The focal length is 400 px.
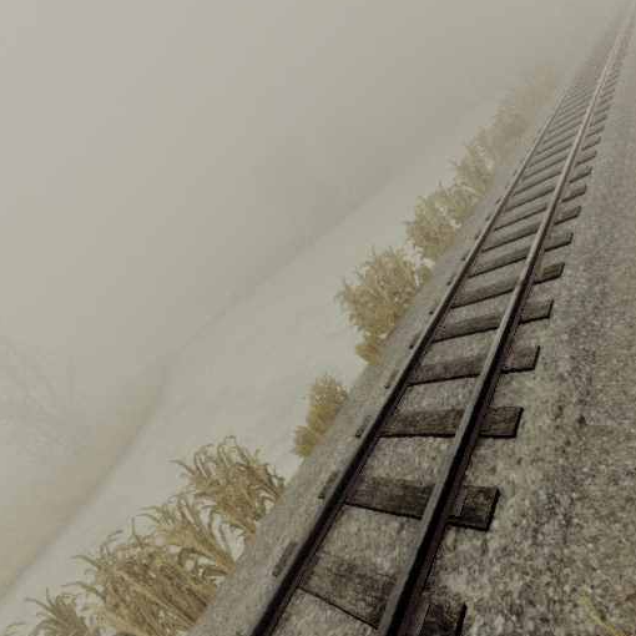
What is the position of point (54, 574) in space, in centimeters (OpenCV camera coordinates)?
(-768, 742, 1274)

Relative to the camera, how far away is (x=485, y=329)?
598 centimetres

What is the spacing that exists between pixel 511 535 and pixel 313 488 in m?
3.08

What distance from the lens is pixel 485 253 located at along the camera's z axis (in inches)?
329

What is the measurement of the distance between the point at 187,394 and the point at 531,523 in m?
19.9

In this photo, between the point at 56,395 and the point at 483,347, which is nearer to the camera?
the point at 483,347

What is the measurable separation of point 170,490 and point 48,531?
7236mm

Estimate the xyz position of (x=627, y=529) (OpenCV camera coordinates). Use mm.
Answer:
(2303, 1553, 2998)

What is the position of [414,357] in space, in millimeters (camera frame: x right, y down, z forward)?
(1570, 607, 6440)

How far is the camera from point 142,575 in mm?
6154

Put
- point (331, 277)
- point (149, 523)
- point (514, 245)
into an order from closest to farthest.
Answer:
point (514, 245) → point (149, 523) → point (331, 277)

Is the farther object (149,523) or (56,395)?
(56,395)

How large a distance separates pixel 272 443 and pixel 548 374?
7.27 meters

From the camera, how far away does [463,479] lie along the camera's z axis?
417cm

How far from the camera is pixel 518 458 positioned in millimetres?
3917

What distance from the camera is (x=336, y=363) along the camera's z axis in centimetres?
1168

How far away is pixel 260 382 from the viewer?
1505 centimetres

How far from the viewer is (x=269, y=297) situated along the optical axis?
32391 mm

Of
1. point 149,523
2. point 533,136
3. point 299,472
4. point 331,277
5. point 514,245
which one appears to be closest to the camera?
point 299,472

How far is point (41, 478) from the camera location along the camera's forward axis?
2738 cm

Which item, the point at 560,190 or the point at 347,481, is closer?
the point at 347,481
